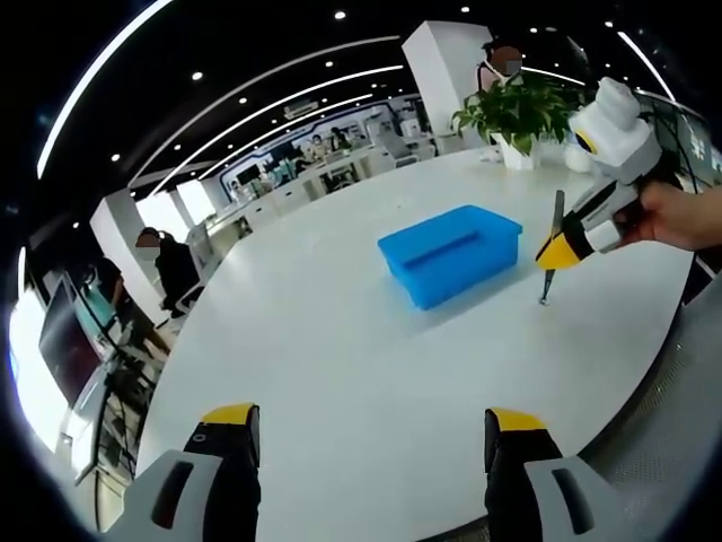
By my estimate, the spot at [176, 206] is 3536 mm from the camera.
In this image, the depth of the potted plant located at [519, 113] is roughly 415 mm.
The distance from the camera to the spot at [519, 164] is 577 mm.
The blue container located at [451, 251] appears at a camera distance of 347 mm.
For the spot at [364, 153] versus the spot at [404, 482], the deeper object is the spot at [364, 153].
Between the spot at [493, 130] and the spot at [410, 172], the greater distance from the camera belongs to the spot at [410, 172].
The distance from the camera to the spot at [393, 154] is 2104 mm.
